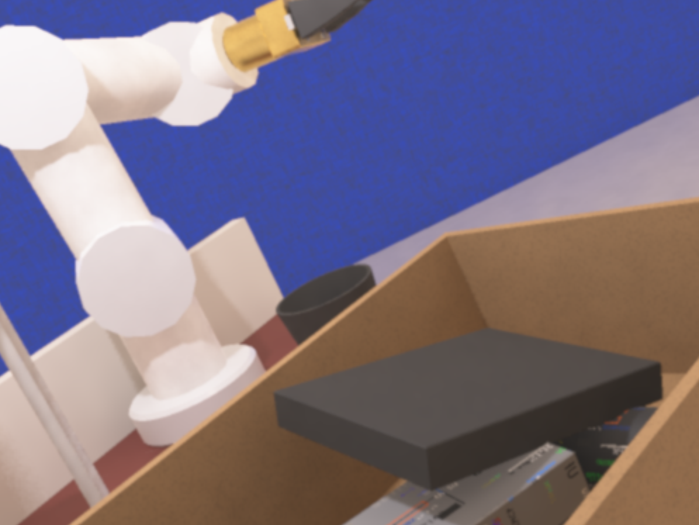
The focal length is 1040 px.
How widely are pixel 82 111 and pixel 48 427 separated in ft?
1.03

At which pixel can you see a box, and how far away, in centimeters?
(466,403), 52.8 centimeters

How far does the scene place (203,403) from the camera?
92.5cm

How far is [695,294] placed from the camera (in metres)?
0.63

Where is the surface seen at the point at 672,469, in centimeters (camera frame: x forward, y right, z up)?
(39.4, 12.4, -7.9)

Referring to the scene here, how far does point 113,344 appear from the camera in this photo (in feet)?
3.37

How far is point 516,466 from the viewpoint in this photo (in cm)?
50.6

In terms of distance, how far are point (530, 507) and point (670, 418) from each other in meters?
0.12

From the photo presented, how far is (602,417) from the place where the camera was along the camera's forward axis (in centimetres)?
53.4

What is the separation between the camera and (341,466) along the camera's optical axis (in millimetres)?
664

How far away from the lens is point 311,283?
2.870 feet

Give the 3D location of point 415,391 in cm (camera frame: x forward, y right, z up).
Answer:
(55.7, 3.5, -6.9)

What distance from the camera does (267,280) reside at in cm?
118.7
